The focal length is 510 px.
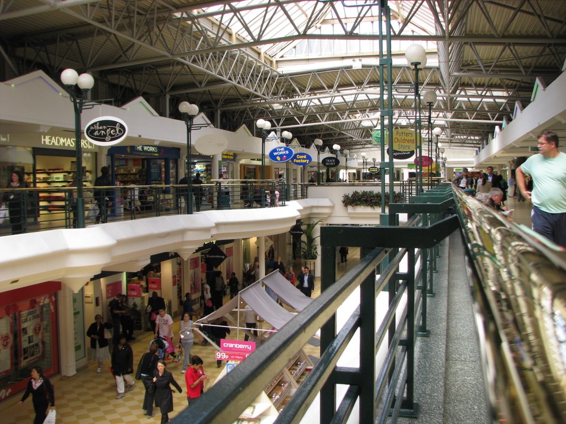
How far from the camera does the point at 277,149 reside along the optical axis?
78.9 feet

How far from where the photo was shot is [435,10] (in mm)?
14484

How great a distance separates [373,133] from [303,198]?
5202 mm

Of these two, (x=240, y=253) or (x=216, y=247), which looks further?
(x=240, y=253)

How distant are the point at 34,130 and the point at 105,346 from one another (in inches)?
244

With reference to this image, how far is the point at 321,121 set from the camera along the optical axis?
128ft

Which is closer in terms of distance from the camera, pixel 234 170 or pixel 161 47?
pixel 161 47

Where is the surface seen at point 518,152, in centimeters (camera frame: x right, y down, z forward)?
(1257, -317, 2723)

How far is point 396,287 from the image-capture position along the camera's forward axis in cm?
325

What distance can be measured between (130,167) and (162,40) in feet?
26.8

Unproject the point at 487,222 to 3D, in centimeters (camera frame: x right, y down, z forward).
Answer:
(48, 2, 120)

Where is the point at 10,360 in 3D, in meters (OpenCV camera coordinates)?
(-6.60, 3.59, 12.36)

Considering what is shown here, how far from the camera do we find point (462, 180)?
17.7 meters

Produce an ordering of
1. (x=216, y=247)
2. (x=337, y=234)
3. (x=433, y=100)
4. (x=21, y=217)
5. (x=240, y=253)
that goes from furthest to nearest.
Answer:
(x=240, y=253) > (x=216, y=247) > (x=433, y=100) > (x=21, y=217) > (x=337, y=234)

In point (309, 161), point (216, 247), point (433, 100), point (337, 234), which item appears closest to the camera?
point (337, 234)

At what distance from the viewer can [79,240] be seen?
10016 millimetres

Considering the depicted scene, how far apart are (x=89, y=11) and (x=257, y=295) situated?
29.5 ft

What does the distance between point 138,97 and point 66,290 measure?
24.2 ft

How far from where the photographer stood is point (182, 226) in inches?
560

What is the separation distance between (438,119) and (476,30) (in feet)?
73.8

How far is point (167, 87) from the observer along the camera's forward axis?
22.3 m

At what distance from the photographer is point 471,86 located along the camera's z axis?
27.3 metres

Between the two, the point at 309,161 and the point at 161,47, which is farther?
the point at 309,161
